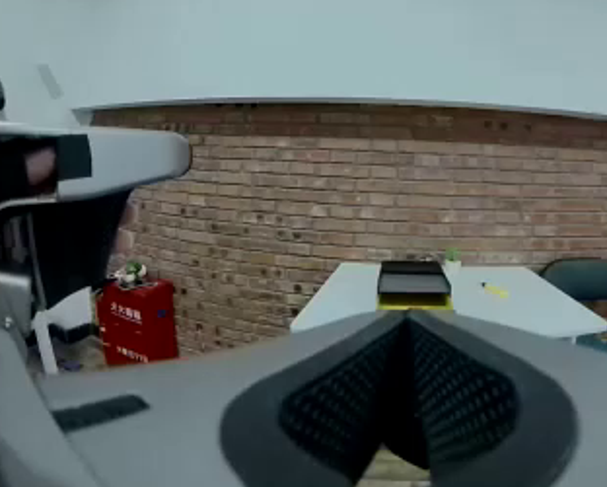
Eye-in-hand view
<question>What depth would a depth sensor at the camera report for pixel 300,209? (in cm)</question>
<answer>130.6 centimetres</answer>
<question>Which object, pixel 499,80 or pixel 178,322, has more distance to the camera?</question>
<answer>Pixel 178,322</answer>
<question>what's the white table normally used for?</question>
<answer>Putting things on or working at</answer>
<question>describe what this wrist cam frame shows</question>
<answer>A gripper with dark textured fingers points toward a white table holding a black and yellow box, with a brick wall behind and a red cabinet on the floor to the left.</answer>
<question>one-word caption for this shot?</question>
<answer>Gripper</answer>
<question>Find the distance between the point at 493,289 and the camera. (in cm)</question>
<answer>84.3 centimetres</answer>
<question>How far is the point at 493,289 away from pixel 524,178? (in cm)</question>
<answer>51.6 centimetres</answer>
